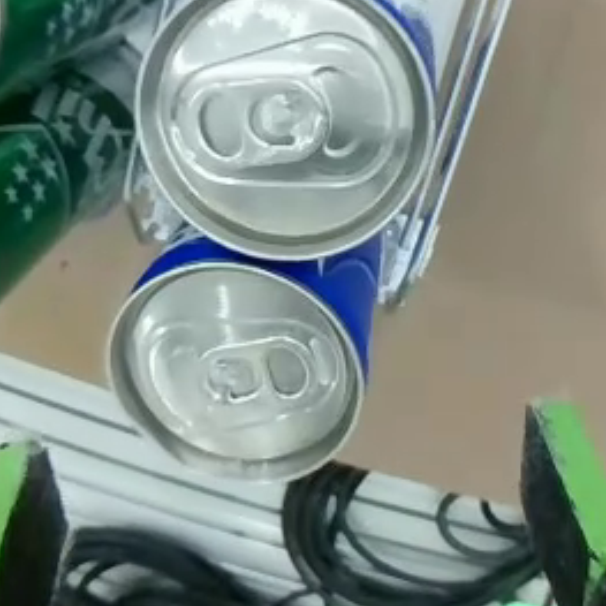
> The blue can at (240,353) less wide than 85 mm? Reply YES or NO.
YES
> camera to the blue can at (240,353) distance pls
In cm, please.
Approximately 15.8 cm.
